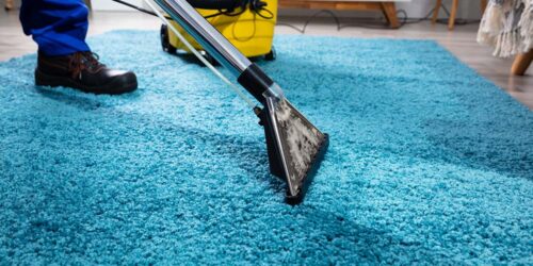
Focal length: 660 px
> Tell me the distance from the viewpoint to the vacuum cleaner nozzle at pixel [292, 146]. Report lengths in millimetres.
1328
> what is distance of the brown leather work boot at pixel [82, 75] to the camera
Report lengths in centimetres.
186.0
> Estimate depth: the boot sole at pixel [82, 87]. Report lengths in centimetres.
186.5
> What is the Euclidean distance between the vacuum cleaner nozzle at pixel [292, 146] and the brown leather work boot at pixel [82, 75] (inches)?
31.5
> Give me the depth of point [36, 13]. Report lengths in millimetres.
1809
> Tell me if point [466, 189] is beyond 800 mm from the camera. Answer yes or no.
Yes
